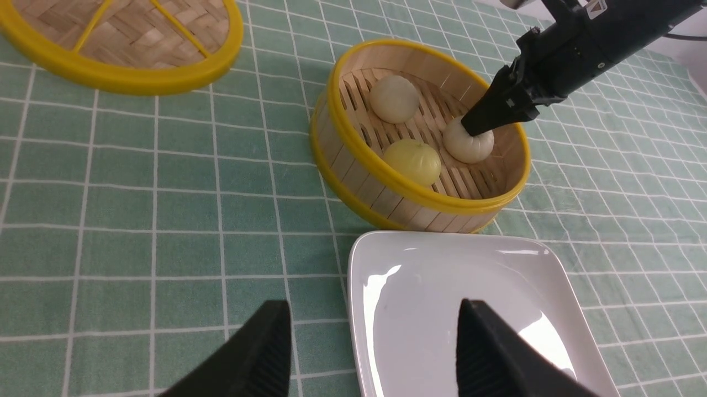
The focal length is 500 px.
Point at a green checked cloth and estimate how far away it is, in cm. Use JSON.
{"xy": [175, 219], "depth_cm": 39.4}
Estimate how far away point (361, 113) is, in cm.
51.5
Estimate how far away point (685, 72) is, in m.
1.032
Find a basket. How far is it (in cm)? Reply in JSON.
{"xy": [453, 207], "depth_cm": 43.5}
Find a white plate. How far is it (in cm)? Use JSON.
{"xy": [416, 271], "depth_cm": 44.8}
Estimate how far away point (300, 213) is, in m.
0.443
